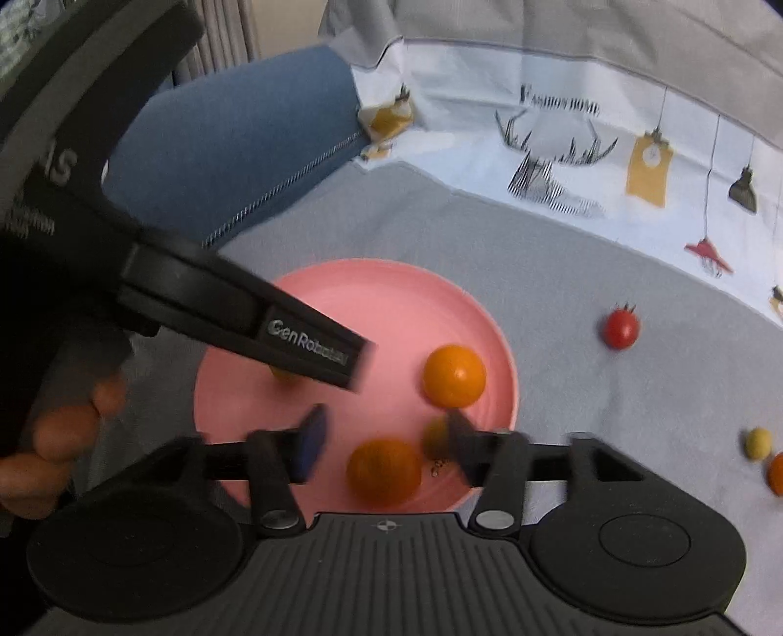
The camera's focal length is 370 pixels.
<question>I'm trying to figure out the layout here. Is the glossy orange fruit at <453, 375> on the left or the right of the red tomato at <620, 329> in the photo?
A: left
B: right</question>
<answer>A: left</answer>
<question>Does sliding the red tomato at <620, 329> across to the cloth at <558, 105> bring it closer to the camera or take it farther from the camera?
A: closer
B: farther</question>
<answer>B: farther</answer>
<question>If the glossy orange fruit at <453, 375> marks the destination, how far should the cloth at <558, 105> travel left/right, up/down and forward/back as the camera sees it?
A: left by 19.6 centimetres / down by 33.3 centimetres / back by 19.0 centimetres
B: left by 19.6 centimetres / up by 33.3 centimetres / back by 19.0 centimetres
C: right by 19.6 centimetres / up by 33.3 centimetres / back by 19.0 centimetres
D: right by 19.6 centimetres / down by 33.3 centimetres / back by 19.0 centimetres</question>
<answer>A: left by 19.6 centimetres / down by 33.3 centimetres / back by 19.0 centimetres</answer>
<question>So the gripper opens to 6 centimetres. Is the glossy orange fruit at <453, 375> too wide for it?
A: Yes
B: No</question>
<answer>B: No</answer>
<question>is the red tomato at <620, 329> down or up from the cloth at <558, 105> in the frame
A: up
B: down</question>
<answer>B: down</answer>
